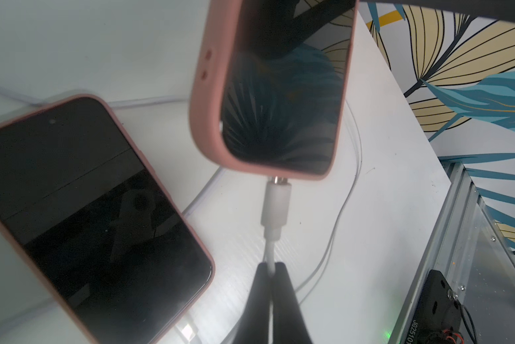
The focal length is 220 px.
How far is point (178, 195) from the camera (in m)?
0.17
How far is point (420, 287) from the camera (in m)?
0.29
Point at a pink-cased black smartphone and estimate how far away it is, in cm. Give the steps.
Location: (56, 173)
Edge pixels: (16, 118), (172, 325)
Span in pixels = √((172 − 16)² + (325 − 118)²) = 259 px
Real span ≈ 14.9 cm
Depth = focal length × real span ÷ span in pixels = 220 × 14.9 ÷ 259 = 12.7 cm
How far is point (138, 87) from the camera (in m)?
0.18
